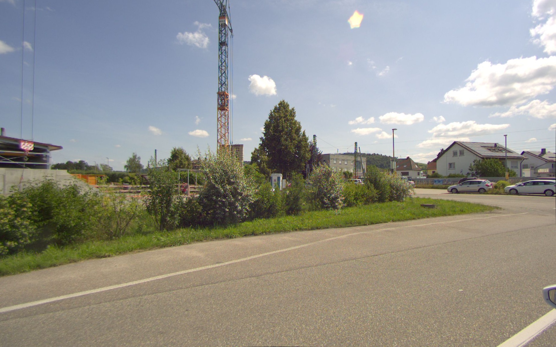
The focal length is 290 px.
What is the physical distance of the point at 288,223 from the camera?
1021 cm

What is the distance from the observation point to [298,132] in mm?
36479

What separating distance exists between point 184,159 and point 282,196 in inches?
1764

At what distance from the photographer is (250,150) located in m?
63.7

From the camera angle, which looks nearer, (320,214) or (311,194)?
(320,214)

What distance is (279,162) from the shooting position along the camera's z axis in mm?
36438

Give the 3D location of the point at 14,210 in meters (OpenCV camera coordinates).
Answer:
(-6.14, 0.77, 6.58)

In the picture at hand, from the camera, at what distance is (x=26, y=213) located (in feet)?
21.3

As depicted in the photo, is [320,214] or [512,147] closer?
[320,214]

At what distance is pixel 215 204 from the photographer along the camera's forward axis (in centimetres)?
993

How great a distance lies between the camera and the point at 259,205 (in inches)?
477

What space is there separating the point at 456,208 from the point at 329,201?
22.2 ft

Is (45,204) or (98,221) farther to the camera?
(98,221)

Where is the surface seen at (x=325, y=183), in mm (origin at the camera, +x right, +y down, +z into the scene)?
(2512, 411, 15934)

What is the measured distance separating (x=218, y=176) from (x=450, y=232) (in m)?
7.86

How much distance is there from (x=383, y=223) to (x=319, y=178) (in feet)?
17.8

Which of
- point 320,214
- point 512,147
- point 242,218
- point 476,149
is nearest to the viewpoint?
point 242,218

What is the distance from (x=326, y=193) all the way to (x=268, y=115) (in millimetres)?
23832

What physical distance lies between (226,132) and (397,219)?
34706 millimetres

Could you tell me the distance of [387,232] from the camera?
29.5ft

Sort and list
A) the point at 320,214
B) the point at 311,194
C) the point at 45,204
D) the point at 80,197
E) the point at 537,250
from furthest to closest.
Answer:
1. the point at 311,194
2. the point at 320,214
3. the point at 80,197
4. the point at 45,204
5. the point at 537,250

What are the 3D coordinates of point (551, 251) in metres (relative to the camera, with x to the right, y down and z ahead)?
(5.80, 1.56, 6.09)

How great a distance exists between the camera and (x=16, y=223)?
248 inches
